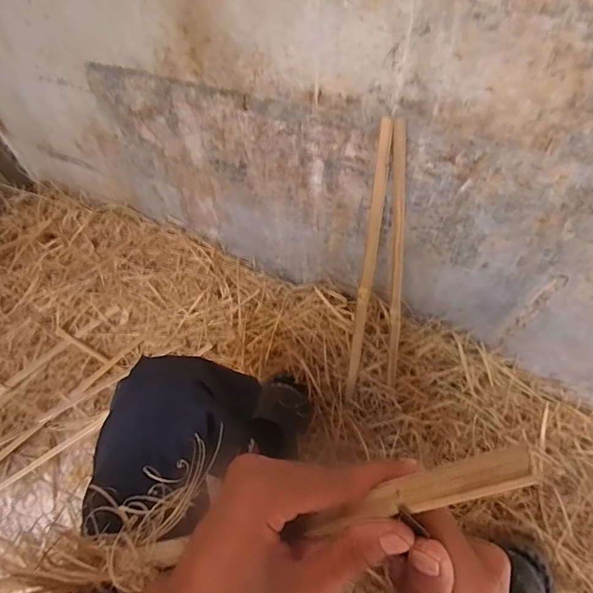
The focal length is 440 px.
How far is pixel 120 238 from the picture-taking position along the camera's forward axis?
1043mm

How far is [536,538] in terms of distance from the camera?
2.657 feet

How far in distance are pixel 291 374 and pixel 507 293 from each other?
1.514ft

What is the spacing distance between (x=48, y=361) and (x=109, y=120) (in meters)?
0.56

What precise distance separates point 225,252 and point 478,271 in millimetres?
553

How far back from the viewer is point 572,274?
0.69 metres

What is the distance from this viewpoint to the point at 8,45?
31.14 inches

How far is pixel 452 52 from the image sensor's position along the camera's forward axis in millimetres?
504

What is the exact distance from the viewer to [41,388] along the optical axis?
1005 mm

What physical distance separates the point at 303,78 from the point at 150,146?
0.38 meters

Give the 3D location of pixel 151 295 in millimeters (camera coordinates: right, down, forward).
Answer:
(-357, -2, 1089)

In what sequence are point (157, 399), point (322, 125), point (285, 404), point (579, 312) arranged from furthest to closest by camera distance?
point (285, 404), point (579, 312), point (322, 125), point (157, 399)

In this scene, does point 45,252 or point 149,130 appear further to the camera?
point 45,252

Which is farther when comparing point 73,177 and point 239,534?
point 73,177

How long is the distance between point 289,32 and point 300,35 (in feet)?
0.05

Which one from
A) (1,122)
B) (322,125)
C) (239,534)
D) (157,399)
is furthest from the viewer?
(1,122)

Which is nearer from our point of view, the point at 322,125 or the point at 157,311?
the point at 322,125

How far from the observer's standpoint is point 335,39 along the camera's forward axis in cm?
54.2

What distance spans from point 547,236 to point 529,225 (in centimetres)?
3.2

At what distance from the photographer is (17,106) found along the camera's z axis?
3.069 feet

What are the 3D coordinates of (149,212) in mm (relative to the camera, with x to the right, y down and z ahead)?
(-344, -196, 1036)

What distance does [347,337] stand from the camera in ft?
3.01

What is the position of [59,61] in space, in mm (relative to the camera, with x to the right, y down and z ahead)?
(-416, -412, 775)
